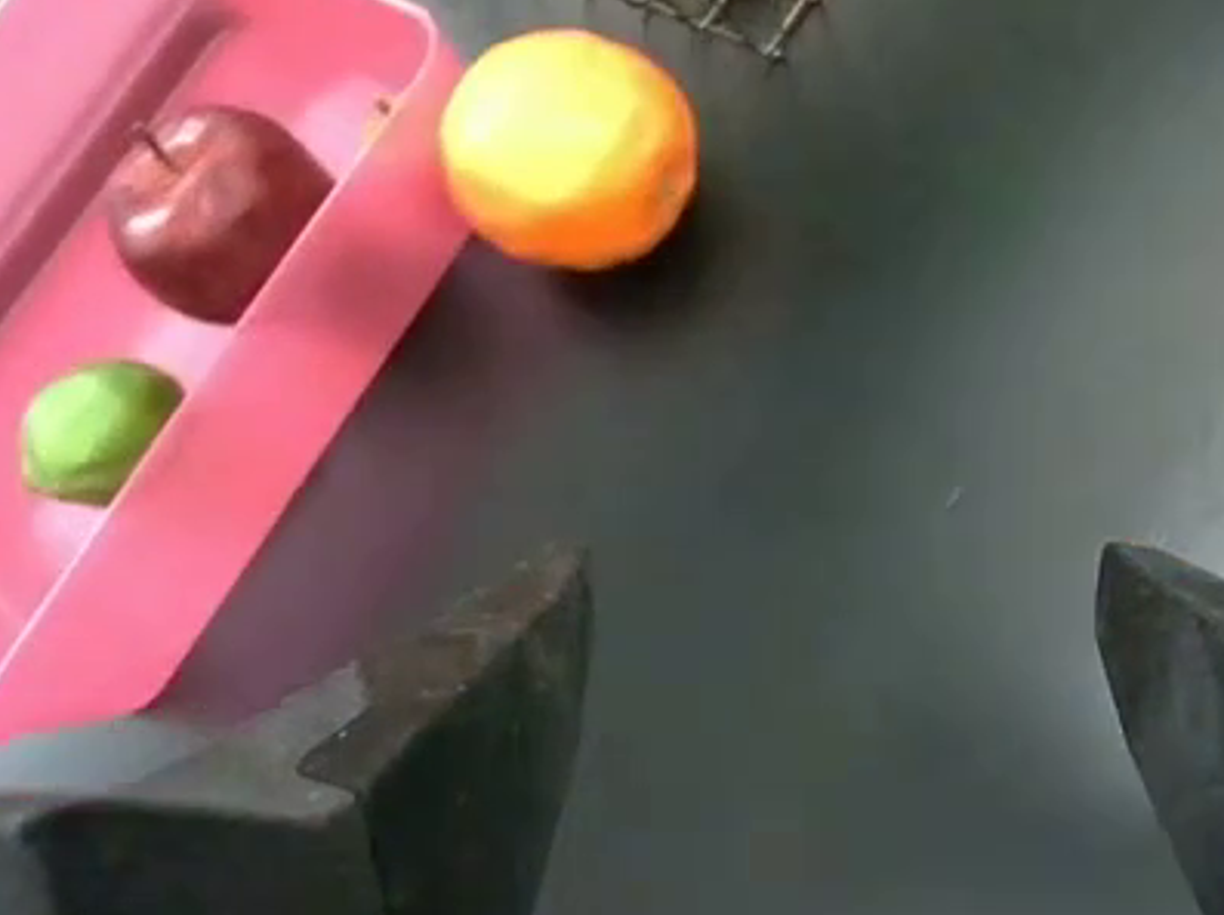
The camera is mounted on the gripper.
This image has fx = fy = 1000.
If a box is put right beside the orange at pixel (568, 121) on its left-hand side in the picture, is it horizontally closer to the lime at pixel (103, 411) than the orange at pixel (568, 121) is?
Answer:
yes
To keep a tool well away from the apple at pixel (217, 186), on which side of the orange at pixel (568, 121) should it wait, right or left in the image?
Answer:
right
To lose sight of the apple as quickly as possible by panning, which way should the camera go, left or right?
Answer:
right
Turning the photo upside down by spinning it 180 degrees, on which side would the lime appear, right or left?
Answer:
right
